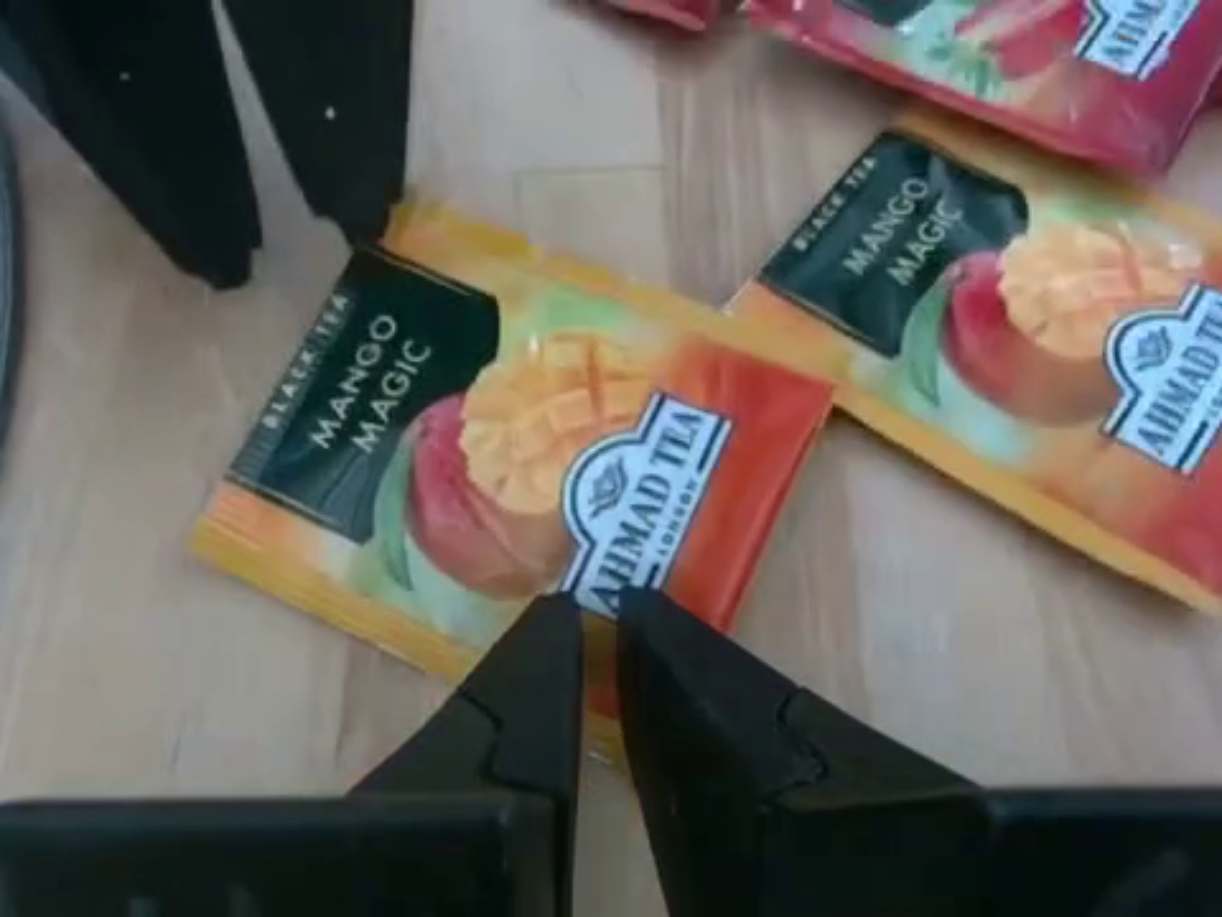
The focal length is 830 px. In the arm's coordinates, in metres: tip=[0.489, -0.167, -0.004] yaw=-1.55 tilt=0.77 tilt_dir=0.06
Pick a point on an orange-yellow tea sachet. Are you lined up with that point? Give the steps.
Orange-yellow tea sachet: at (533, 436)
Going straight down, the gripper lands at: (589, 611)
Offset right in the picture ≈ -0.007 m
Offset up in the picture ≈ 0.023 m
Picture right, in the arm's axes = (cos(yaw), sin(yaw)) = (cos(-1.55), sin(-1.55)) = (0.021, -1.000)
Picture up, in the arm's axes = (-sin(yaw), cos(yaw)) = (1.000, 0.021)
Move = offset right * picture right + offset up * picture up = -0.007 * (0.021, -1.000) + 0.023 * (1.000, 0.021) = (0.023, 0.007) m
Goal = tip + move = (0.489, -0.167) + (0.023, 0.007) = (0.512, -0.160) m
Length of the move = sqrt(0.023^2 + 0.007^2) = 0.024 m
Lined up (within 0.02 m)? 0.024 >= 0.02, so no
